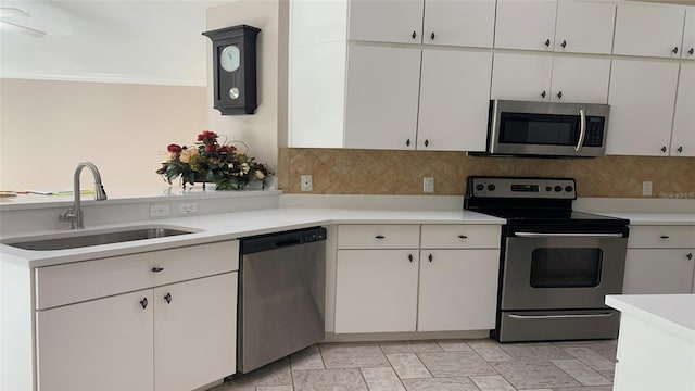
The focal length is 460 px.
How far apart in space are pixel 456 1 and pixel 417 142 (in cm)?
95

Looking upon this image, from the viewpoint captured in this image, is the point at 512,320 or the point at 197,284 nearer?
the point at 197,284

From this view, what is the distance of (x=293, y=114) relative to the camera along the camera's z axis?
3.12m

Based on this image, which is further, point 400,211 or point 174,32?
point 174,32

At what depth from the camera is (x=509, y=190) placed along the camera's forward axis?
3459mm

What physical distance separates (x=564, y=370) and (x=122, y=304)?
2.41m

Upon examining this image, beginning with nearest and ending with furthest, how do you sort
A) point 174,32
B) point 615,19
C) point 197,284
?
point 197,284
point 615,19
point 174,32

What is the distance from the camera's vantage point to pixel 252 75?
10.6ft

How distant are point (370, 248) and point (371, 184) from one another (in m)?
0.69

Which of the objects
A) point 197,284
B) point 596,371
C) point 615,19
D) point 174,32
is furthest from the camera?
point 174,32

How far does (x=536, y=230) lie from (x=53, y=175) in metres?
5.93

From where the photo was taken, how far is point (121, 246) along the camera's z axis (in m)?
1.84

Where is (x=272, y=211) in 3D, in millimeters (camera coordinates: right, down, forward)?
(-513, 107, 3098)

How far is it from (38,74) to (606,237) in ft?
21.4

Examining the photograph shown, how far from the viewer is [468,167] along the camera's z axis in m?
3.52

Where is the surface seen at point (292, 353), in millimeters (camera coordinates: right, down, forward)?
(-325, 936, 2697)

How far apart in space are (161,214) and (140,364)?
934 millimetres

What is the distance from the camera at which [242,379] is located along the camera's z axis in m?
2.45

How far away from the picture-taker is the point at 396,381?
2.49 metres

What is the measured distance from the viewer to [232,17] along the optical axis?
10.9 feet

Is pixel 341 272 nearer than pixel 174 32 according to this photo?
Yes

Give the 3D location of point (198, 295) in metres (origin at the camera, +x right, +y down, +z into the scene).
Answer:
(-0.70, 0.47, 2.14)

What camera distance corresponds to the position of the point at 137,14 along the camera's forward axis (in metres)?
4.00
